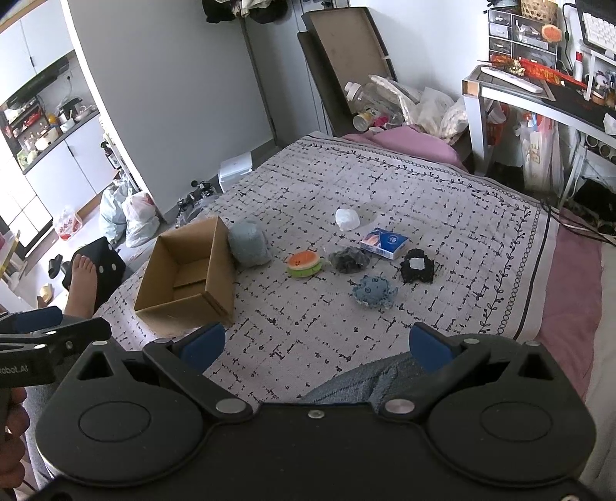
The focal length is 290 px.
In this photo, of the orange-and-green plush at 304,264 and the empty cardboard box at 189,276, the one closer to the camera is the orange-and-green plush.
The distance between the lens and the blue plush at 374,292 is 418 mm.
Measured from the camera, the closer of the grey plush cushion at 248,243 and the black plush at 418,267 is the black plush.
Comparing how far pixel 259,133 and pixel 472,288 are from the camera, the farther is pixel 259,133.
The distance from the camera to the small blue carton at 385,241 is 472 mm.
